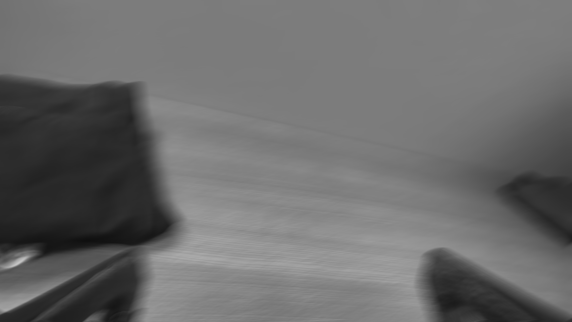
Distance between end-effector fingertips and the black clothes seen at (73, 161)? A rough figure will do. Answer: 27 centimeters.
